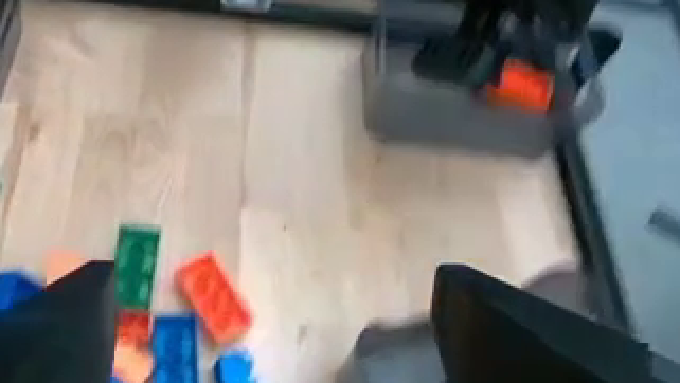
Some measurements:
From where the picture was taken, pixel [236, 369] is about 19.1 inches away.
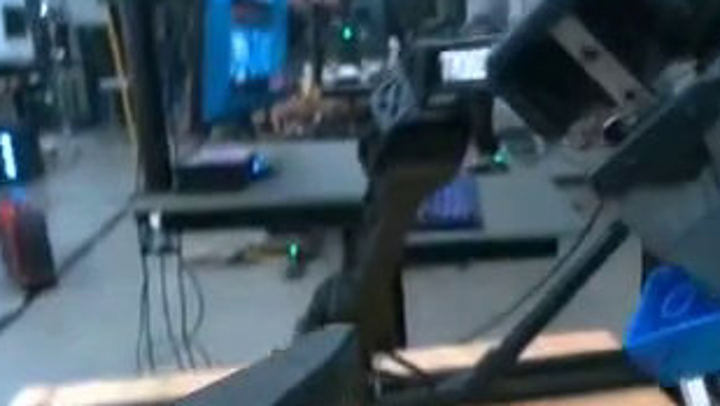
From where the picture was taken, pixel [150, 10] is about 53.7 inches away.
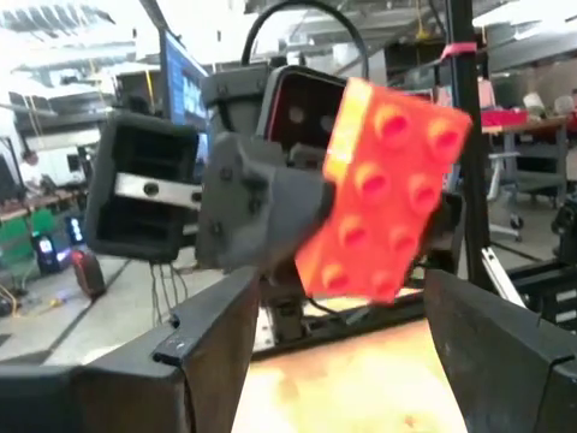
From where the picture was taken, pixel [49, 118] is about 186.1 inches away.
